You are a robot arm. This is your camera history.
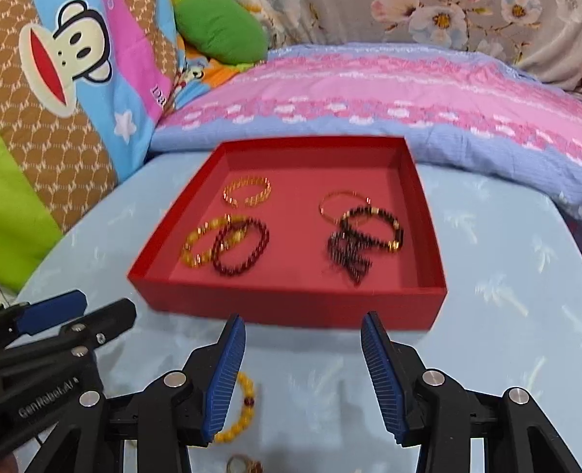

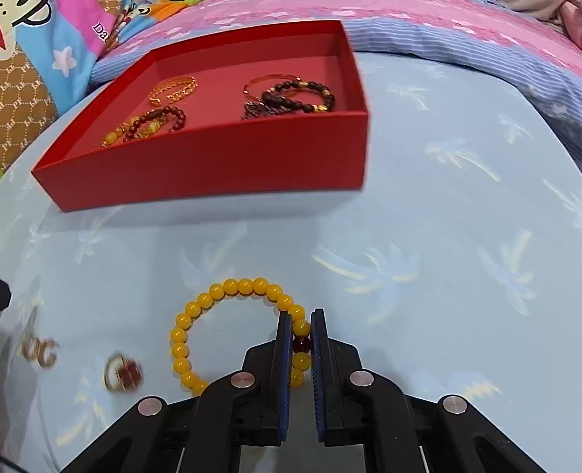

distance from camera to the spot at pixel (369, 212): 15.9 cm
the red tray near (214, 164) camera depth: 15.8 cm
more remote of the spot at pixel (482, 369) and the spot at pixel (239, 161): The spot at pixel (239, 161)
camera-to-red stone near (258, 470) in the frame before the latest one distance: 14.3 cm
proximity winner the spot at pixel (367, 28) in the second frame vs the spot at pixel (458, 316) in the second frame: The spot at pixel (458, 316) in the second frame
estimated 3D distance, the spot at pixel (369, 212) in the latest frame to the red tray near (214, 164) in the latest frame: 8.8 cm
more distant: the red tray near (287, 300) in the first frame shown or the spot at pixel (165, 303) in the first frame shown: The spot at pixel (165, 303) in the first frame shown
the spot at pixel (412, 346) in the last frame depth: 11.3 cm
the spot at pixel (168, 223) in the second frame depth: 17.4 cm
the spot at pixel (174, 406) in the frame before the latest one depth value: 6.6 cm
